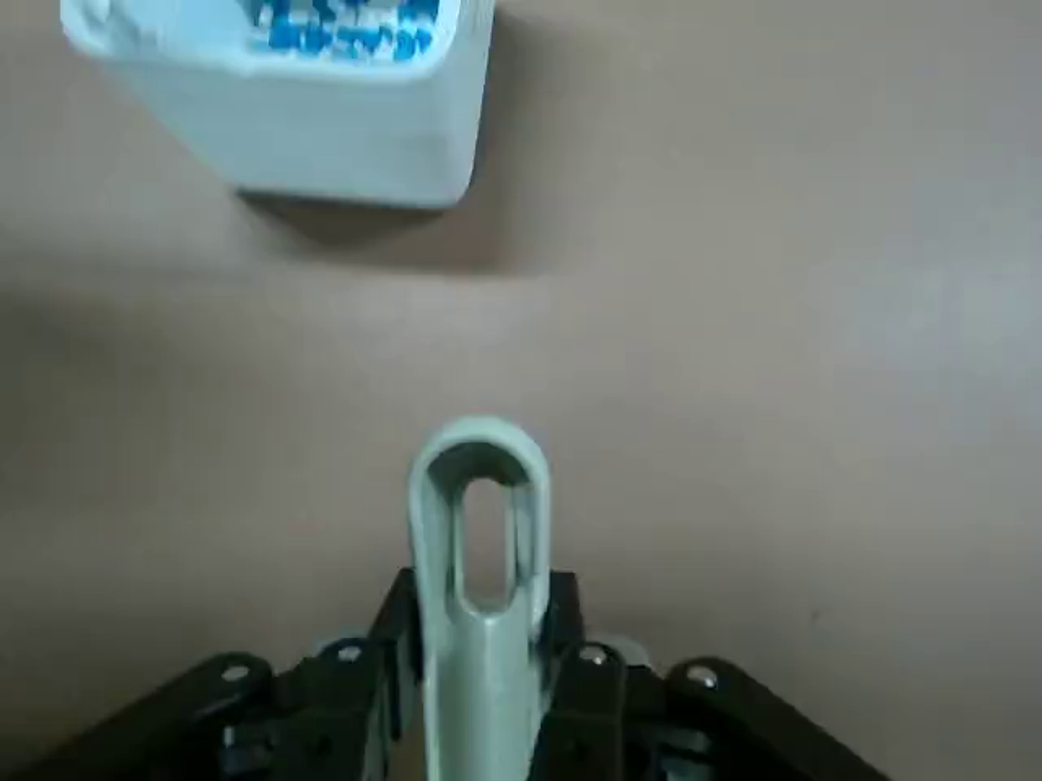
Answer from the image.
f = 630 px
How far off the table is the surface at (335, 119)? Around 7.7 centimeters
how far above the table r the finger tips Around 16.5 centimeters
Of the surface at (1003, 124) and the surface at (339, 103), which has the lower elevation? The surface at (1003, 124)
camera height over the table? Around 32.7 centimeters
